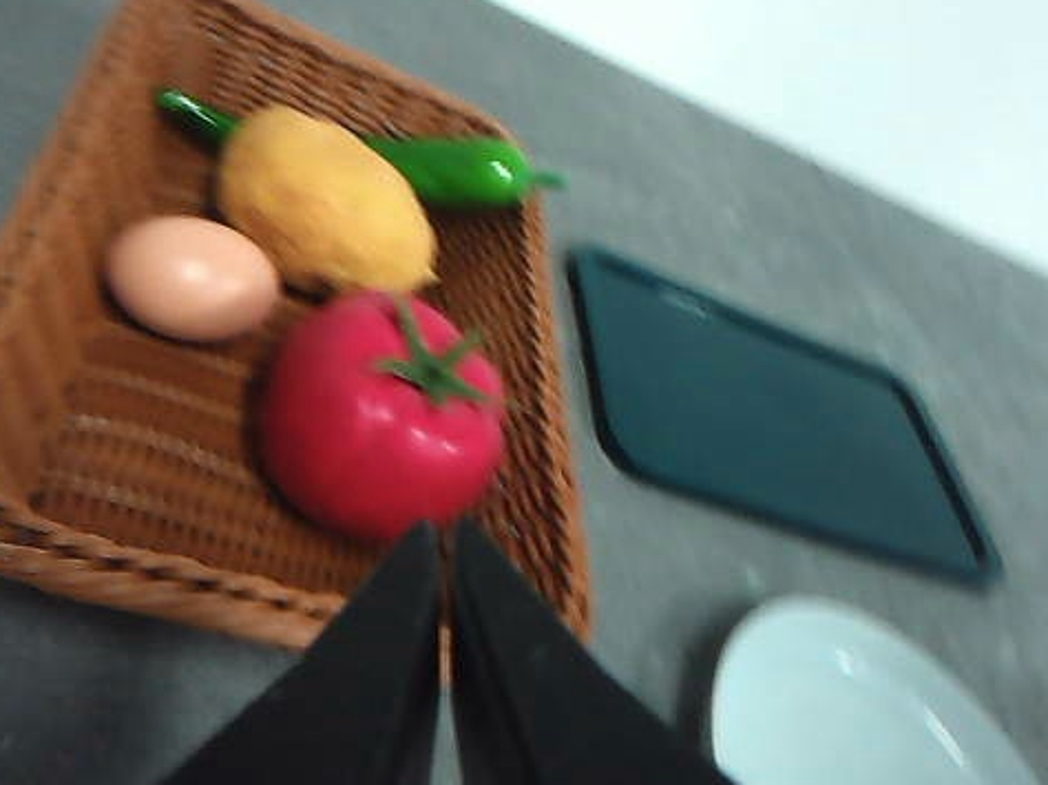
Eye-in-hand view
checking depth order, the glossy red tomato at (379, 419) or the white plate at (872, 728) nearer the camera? glossy red tomato
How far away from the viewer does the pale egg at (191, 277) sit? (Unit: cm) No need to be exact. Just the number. 34
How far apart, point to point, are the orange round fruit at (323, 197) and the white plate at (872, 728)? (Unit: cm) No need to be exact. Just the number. 32
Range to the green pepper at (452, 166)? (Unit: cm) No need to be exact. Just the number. 43
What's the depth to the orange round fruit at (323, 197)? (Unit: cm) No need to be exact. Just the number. 37
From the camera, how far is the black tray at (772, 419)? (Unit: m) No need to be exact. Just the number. 0.55
